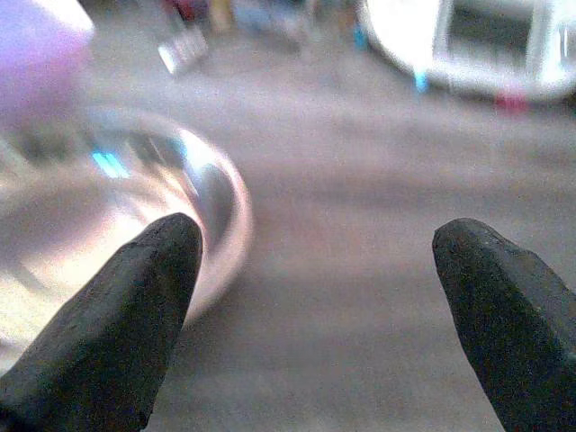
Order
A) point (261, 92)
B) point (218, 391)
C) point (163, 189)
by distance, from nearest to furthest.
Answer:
1. point (218, 391)
2. point (163, 189)
3. point (261, 92)

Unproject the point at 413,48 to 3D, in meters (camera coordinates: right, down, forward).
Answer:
(0.135, -0.174, 0.387)

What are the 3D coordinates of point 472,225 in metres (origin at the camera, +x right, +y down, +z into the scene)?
(0.047, 0.004, 0.092)

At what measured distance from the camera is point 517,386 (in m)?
0.066

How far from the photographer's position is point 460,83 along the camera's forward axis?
0.397m

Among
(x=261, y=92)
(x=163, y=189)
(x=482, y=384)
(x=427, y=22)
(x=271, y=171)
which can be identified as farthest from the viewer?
(x=427, y=22)

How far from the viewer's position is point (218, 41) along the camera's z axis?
0.400 metres

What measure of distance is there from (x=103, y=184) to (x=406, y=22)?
355 millimetres

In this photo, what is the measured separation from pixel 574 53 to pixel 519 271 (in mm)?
447

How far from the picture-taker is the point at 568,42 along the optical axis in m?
0.387

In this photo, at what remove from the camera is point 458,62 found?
0.387m

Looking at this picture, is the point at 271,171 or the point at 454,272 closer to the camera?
the point at 454,272

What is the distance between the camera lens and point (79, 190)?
0.182 m

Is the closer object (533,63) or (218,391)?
(218,391)

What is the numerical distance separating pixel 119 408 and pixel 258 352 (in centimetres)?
8.9

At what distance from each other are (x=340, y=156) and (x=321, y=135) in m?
0.030

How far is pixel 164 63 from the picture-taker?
339 millimetres

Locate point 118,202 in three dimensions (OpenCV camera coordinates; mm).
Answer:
(-84, -4, 182)

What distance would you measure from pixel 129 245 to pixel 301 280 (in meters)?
0.108

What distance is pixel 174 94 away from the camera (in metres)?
0.298

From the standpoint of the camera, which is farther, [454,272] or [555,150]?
[555,150]

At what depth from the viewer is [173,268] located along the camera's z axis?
8.1 centimetres

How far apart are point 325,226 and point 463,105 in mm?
275
